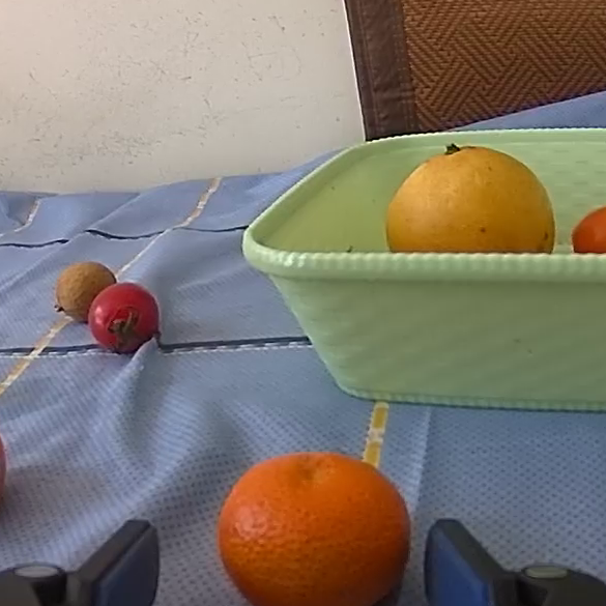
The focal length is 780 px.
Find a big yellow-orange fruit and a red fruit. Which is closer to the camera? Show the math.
Big yellow-orange fruit: pixel (463, 196), depth ≈ 25.9 cm
Red fruit: pixel (124, 318), depth ≈ 29.0 cm
Compare the depths: 25.9 < 29.0
Answer: big yellow-orange fruit
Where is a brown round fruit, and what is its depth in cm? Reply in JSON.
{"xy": [84, 281], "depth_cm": 32.9}
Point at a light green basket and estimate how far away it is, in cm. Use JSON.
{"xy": [510, 332], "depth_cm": 20.1}
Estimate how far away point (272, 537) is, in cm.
15.2
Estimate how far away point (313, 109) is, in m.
0.515
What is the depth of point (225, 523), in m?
0.161
